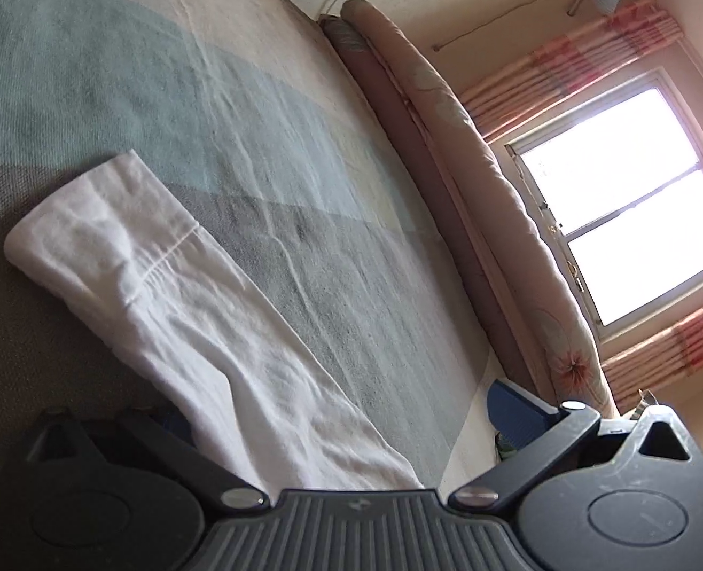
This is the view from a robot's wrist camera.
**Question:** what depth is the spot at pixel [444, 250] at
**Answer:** ~74.4 centimeters

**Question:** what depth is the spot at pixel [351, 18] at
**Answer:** ~87.6 centimeters

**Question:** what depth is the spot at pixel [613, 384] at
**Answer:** ~199.6 centimeters

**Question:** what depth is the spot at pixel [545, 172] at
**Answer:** ~232.4 centimeters

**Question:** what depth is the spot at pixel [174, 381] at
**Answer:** ~11.0 centimeters

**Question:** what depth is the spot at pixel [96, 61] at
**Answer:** ~15.5 centimeters

